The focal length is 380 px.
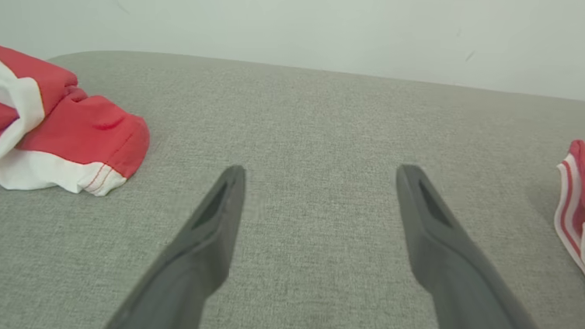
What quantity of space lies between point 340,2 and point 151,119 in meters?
0.387

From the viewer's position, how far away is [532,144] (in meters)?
0.333

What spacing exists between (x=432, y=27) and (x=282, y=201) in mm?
481

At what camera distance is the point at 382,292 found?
20.4 cm

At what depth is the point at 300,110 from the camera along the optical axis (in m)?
0.352

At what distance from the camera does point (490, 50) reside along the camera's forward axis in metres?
0.604

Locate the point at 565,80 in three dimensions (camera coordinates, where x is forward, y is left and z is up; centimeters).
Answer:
(61.8, -47.2, 14.7)

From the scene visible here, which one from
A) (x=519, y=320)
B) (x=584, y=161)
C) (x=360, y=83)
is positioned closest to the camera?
(x=519, y=320)

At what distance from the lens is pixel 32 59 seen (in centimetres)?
29.8

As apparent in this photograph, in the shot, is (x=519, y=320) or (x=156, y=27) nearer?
(x=519, y=320)

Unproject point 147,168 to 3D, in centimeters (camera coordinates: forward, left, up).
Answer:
(27.3, 10.2, -0.3)

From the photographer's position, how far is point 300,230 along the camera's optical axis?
0.765ft

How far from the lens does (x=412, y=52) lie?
61.7cm

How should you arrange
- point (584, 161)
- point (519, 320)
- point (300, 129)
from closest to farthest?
1. point (519, 320)
2. point (584, 161)
3. point (300, 129)

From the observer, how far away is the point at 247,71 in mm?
434

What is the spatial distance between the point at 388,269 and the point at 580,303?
11.4cm

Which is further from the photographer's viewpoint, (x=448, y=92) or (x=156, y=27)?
(x=156, y=27)

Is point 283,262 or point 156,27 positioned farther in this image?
point 156,27

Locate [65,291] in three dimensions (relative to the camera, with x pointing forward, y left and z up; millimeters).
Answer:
(200, 117, -66)

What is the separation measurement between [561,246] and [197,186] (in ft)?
0.804

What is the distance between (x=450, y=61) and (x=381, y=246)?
499 millimetres

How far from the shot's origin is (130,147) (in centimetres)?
27.1

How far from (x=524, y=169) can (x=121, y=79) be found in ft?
1.284
